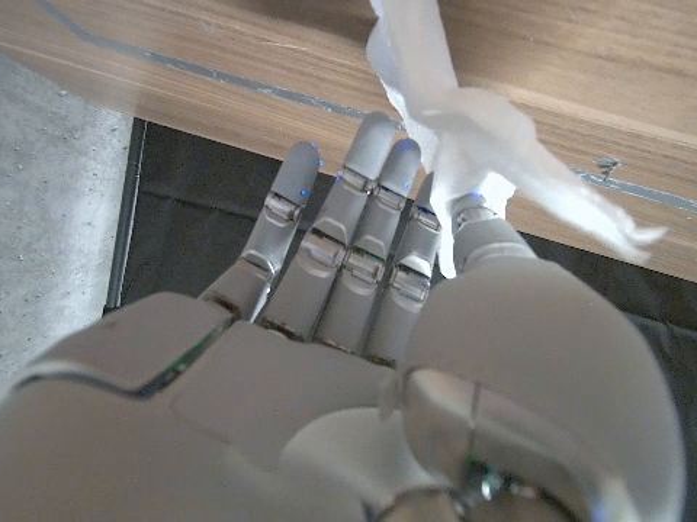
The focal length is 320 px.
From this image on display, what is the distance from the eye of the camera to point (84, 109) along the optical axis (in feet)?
1.690

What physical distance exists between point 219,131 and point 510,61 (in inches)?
15.87

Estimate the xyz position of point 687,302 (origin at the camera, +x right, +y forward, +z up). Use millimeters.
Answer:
(513, 476, -58)

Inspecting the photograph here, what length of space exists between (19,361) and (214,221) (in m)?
0.361

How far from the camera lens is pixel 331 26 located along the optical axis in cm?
16.8

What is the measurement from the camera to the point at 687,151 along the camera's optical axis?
0.176 m

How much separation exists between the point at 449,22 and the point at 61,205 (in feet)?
2.036

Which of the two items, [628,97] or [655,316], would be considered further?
[655,316]

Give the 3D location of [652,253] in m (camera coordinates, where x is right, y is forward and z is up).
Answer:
(0.372, 0.387, 0.008)

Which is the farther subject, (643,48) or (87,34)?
(87,34)

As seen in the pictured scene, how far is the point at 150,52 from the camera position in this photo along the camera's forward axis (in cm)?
27.2

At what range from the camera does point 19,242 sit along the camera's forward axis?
475mm

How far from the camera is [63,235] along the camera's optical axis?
1.745 ft

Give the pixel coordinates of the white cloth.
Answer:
(465, 108)

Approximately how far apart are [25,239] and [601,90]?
0.676 m

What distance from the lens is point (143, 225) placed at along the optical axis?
0.578 metres

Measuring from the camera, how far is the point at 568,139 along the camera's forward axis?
20.0 cm

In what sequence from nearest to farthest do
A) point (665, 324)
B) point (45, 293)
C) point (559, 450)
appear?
point (559, 450) < point (665, 324) < point (45, 293)
